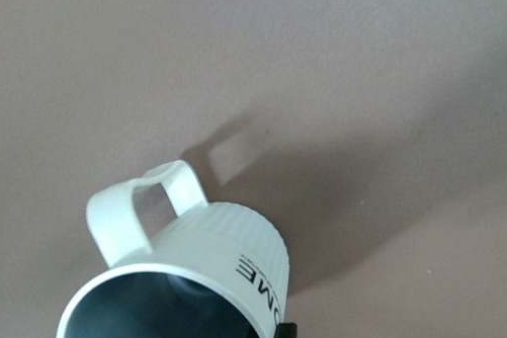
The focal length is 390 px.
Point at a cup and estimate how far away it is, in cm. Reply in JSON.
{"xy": [183, 293], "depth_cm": 22.2}
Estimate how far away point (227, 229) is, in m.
0.18
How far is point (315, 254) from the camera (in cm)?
23.8
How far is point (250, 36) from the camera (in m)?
0.20
